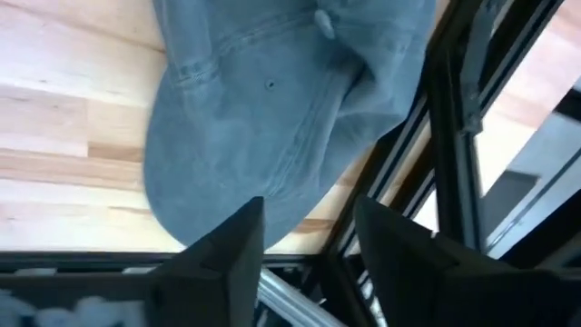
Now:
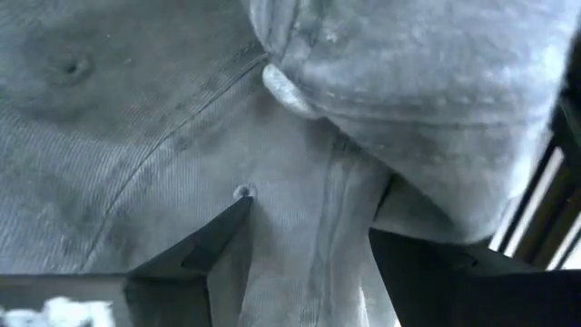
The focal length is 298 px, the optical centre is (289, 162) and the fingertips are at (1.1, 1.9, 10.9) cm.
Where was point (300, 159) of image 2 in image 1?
[309, 66]
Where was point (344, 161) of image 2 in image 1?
[331, 70]
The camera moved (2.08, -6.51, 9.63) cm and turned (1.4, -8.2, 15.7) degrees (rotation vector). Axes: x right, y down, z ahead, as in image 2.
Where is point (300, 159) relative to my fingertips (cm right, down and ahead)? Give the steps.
Match in image 1: (309, 66)
Lens distortion: small
Without the rotation = (309, 66) rotated by (-1.4, 8.2, -15.7) degrees = (325, 65)
Shift in y = 65 − 159 = -94 px
Pixels from centre = 65 − 162 = -97 px
Depth = (focal length × move down − pixels from centre × move ahead) ÷ shift = (298 × (-6.51) − (-97) × 9.63) ÷ (-94) = (-1939.98 − (-934.11)) ÷ (-94) = -1005.87 ÷ (-94) = 10.7 cm
Right of the camera = (x − centre x) × depth ÷ focal length = (300 − 289) × 10.7 ÷ 298 = 0.4 cm
Down from the camera = (y − centre y) × depth ÷ focal length = (159 − 162) × 10.7 ÷ 298 = -0.1 cm
From the fingertips = (right, down, depth) − fingertips = (0.4, -0.1, 10.7) − (1.1, 1.9, 10.9) = (-0.7, -2.0, -0.2) cm
Between the fingers? no
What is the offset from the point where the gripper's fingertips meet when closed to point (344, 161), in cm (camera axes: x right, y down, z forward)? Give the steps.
Match in image 1: (331, 70)
Lens distortion: small
Without the rotation = (331, 70) rotated by (-1.4, 8.2, -15.7) degrees = (348, 62)
Shift in y = 62 − 161 = -99 px
Pixels from centre = 62 − 162 = -100 px
Depth = (focal length × move down − pixels from centre × move ahead) ÷ shift = (298 × (-6.51) − (-100) × 9.63) ÷ (-99) = (-1939.98 − (-963)) ÷ (-99) = -976.98 ÷ (-99) = 9.9 cm
Right of the camera = (x − centre x) × depth ÷ focal length = (344 − 289) × 9.9 ÷ 298 = 1.8 cm
Down from the camera = (y − centre y) × depth ÷ focal length = (161 − 162) × 9.9 ÷ 298 = 0.0 cm
From the fingertips = (right, down, depth) − fingertips = (1.8, 0.0, 9.9) − (1.1, 1.9, 10.9) = (0.7, -1.9, -1.0) cm
Between the fingers? no
